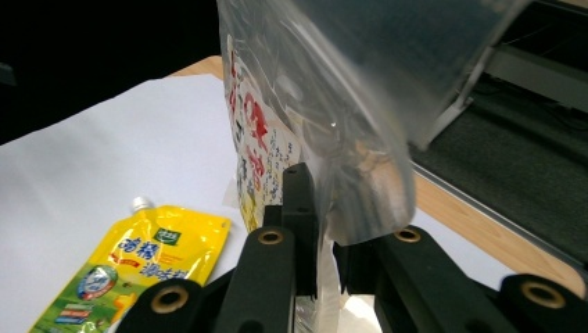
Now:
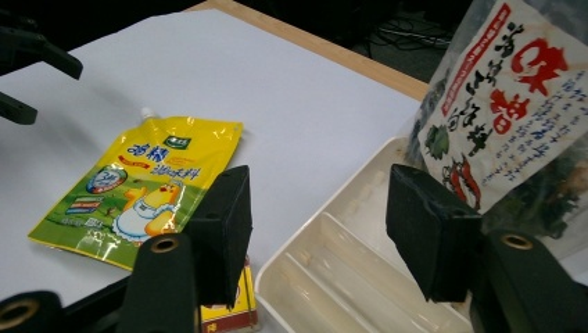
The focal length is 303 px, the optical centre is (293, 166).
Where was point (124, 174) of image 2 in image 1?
[114, 275]
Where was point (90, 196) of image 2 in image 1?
[80, 303]
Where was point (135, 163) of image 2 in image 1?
[125, 260]
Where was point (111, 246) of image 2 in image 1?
out of view
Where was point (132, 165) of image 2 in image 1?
[122, 263]
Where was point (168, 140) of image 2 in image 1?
[158, 234]
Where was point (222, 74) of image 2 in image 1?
[214, 154]
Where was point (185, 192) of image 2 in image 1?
hidden
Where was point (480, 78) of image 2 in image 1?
hidden
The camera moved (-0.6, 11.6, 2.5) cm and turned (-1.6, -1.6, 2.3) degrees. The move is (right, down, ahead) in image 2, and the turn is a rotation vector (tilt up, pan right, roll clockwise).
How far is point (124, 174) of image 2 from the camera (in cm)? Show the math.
Same point in image 1: (114, 275)
Lens distortion: small
Corrected for the turn = (114, 275) rotated by (1.6, 1.6, -2.3) degrees = (131, 271)
Parallax in y = 271 - 174 = 97 px
Pixels from centre = 271 - 166 = 105 px
Depth = (focal length × move down - pixels from centre × move ahead) / parallax = (303 × 11.6 - 105 × 2.5) / 97 = (3514.8 - 262.5) / 97 = 3252.3 / 97 = 33.5 cm
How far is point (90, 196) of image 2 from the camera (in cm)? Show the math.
Same point in image 1: (80, 303)
Lens distortion: small
Corrected for the turn = (80, 303) rotated by (1.6, 1.6, -2.3) degrees = (100, 298)
Parallax in y = 298 - 196 = 102 px
Pixels from centre = 298 - 166 = 132 px
Depth = (focal length × move down - pixels from centre × move ahead) / parallax = (303 × 11.6 - 132 × 2.5) / 102 = (3514.8 - 330) / 102 = 3184.8 / 102 = 31.2 cm
